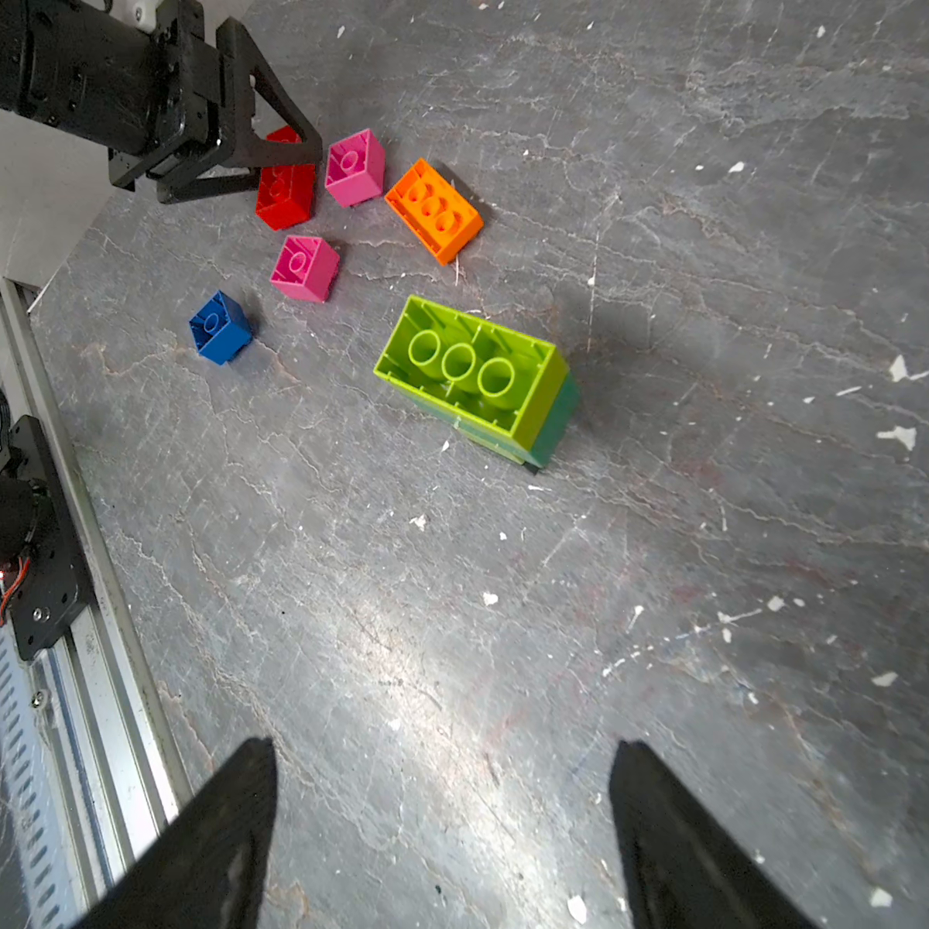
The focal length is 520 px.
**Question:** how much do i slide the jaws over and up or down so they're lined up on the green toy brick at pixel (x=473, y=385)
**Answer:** right by 6 mm, up by 28 mm

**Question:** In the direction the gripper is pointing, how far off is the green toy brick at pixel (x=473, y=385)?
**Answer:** 116 mm

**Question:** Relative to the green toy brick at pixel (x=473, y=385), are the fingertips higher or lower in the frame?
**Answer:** lower

